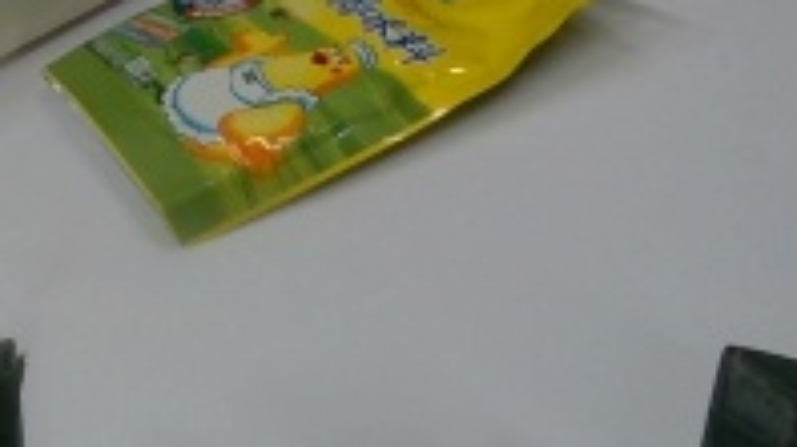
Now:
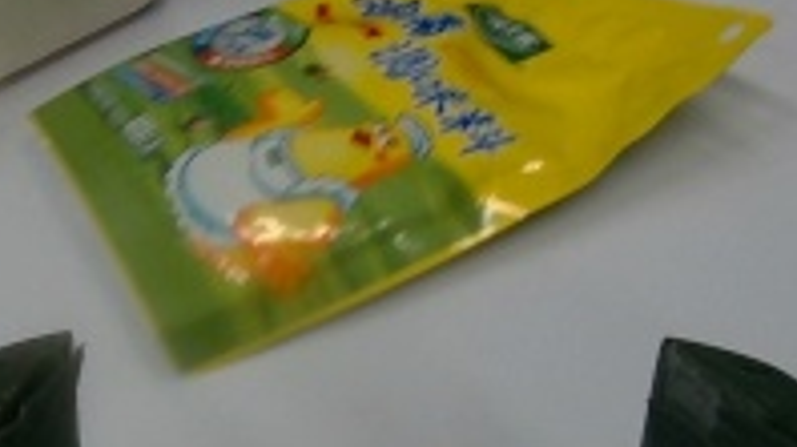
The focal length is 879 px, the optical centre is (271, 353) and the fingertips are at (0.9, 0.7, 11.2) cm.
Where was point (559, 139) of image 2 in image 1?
[481, 50]
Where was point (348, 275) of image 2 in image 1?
[313, 159]
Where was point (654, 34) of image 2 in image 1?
out of view
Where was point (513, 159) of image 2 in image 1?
[442, 66]
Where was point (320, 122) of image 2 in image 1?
[285, 50]
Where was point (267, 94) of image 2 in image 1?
[241, 33]
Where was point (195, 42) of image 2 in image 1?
[179, 2]
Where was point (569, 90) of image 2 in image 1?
[489, 16]
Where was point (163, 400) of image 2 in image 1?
[161, 279]
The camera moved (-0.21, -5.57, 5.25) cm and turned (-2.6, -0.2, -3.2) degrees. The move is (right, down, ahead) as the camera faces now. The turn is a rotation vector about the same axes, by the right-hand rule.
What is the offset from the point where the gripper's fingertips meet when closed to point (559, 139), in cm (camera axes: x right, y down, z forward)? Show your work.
In image 1: (481, 50)
Lens distortion: small
Without the rotation = (481, 50) rotated by (2.6, 0.2, 3.2) degrees = (506, 17)
Disparity in y = 17 − 139 = -122 px
Pixels from centre = 17 − 353 = -336 px
Depth = (focal length × move down − pixels from centre × move ahead) ÷ disparity = (879 × (-5.57) − (-336) × 5.25) ÷ (-122) = (-4896.03 − (-1764)) ÷ (-122) = -3132.03 ÷ (-122) = 25.7 cm
Right of the camera = (x − centre x) × depth ÷ focal length = (559 − 271) × 25.7 ÷ 879 = 8.4 cm
Down from the camera = (y − centre y) × depth ÷ focal length = (139 − 353) × 25.7 ÷ 879 = -6.3 cm
Offset = (right, down, depth) − fingertips = (8.4, -6.3, 25.7) − (0.9, 0.7, 11.2) = (7.5, -7.0, 14.5) cm
Is that point where the fingertips would close? no
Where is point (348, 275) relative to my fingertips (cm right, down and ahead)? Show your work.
In image 1: (313, 159)
Lens distortion: small
Without the rotation = (313, 159) rotated by (2.6, 0.2, 3.2) degrees = (329, 119)
Disparity in y = 119 − 275 = -156 px
Pixels from centre = 119 − 353 = -234 px
Depth = (focal length × move down − pixels from centre × move ahead) ÷ disparity = (879 × (-5.57) − (-234) × 5.25) ÷ (-156) = (-4896.03 − (-1228.5)) ÷ (-156) = -3667.53 ÷ (-156) = 23.5 cm
Right of the camera = (x − centre x) × depth ÷ focal length = (348 − 271) × 23.5 ÷ 879 = 2.1 cm
Down from the camera = (y − centre y) × depth ÷ focal length = (275 − 353) × 23.5 ÷ 879 = -2.1 cm
Offset = (right, down, depth) − fingertips = (2.1, -2.1, 23.5) − (0.9, 0.7, 11.2) = (1.2, -2.8, 12.3) cm
Is that point where the fingertips would close? no
